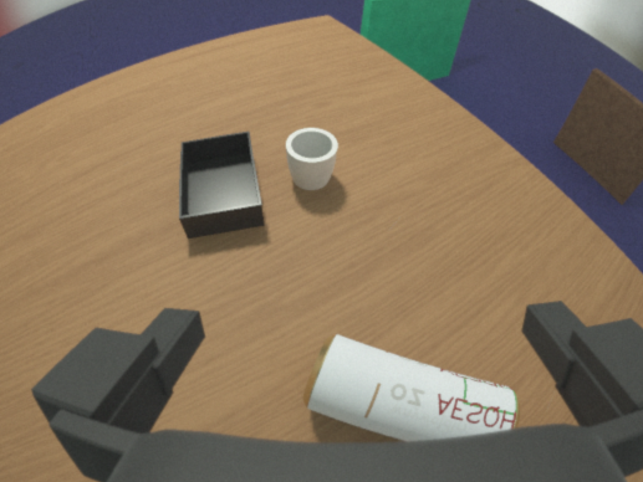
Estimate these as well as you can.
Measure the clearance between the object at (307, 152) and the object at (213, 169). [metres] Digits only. 0.03
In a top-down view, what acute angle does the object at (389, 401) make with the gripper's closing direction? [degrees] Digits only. 19
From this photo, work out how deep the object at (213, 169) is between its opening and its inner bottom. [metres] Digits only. 0.03
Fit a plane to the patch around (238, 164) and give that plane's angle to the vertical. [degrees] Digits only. 90
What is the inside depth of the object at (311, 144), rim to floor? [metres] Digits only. 0.04
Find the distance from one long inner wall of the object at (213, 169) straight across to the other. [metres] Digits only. 0.07
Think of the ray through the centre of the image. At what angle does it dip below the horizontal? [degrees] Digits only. 56
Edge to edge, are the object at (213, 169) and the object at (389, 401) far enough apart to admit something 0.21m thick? No.
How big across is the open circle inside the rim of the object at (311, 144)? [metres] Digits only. 0.04
